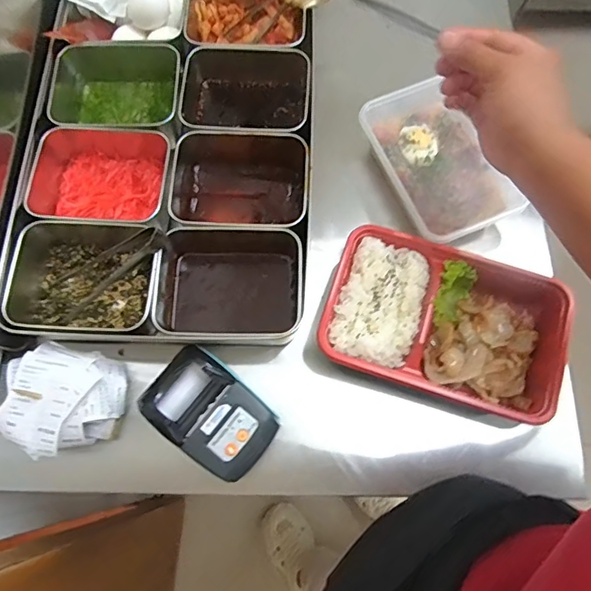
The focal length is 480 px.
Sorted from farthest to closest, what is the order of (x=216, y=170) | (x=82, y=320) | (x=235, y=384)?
(x=216, y=170) > (x=82, y=320) > (x=235, y=384)

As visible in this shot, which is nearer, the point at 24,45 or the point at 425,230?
the point at 425,230

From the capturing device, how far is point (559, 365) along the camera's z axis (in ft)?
1.43

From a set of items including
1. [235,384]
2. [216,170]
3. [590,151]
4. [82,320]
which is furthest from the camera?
[216,170]

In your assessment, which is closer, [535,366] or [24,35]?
[535,366]

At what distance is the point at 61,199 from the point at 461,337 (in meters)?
0.43

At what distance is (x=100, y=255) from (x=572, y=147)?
0.43 meters

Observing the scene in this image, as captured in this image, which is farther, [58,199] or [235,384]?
[58,199]

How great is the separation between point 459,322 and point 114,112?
1.441 feet

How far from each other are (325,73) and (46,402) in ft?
1.74

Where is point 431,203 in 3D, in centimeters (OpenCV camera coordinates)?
(13.6, -9.3, 48.6)

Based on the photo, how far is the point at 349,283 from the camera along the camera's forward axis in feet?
1.51

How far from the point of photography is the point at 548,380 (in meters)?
0.44

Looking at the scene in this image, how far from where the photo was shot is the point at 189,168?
1.693ft

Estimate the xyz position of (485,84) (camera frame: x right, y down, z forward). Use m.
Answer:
(0.131, -0.146, 0.333)

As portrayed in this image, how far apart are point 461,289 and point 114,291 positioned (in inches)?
14.00

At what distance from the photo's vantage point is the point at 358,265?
1.538 ft

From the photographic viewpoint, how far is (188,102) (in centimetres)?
53.2

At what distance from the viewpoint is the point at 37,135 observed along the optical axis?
1.605ft

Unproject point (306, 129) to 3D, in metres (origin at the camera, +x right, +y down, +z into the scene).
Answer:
(0.011, -0.169, 0.490)

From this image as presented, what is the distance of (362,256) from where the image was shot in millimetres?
470

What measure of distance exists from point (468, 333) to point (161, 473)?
0.33 metres

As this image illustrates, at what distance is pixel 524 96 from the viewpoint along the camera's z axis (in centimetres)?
32.5
